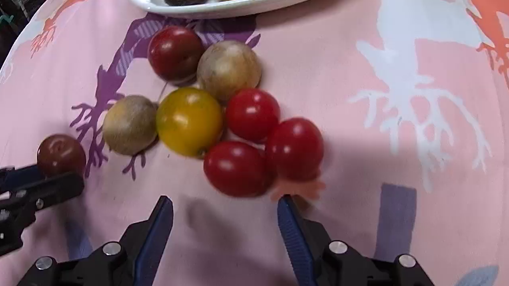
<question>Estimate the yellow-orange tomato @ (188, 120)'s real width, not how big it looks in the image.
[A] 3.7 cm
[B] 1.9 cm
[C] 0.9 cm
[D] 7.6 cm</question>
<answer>A</answer>
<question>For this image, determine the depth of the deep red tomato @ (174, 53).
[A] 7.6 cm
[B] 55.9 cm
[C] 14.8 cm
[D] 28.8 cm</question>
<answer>C</answer>
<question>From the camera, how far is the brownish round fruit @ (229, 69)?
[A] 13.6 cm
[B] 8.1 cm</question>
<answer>A</answer>
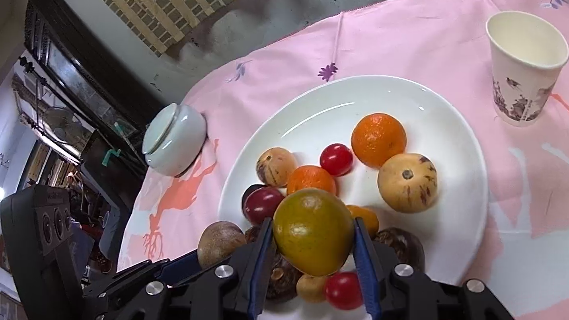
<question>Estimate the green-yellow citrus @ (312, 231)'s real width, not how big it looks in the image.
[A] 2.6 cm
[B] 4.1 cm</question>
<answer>B</answer>
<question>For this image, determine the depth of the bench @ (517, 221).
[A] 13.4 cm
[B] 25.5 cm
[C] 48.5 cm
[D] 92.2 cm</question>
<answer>A</answer>
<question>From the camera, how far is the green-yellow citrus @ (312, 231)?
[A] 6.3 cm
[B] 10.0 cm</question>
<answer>B</answer>
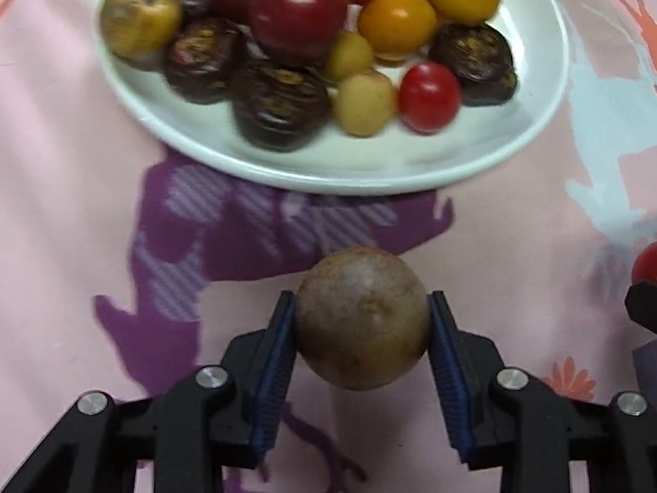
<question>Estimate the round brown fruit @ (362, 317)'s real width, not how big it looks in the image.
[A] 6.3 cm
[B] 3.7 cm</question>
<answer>B</answer>
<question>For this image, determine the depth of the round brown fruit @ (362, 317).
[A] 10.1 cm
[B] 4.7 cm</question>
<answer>A</answer>
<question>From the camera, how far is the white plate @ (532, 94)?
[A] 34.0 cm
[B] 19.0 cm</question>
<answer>B</answer>
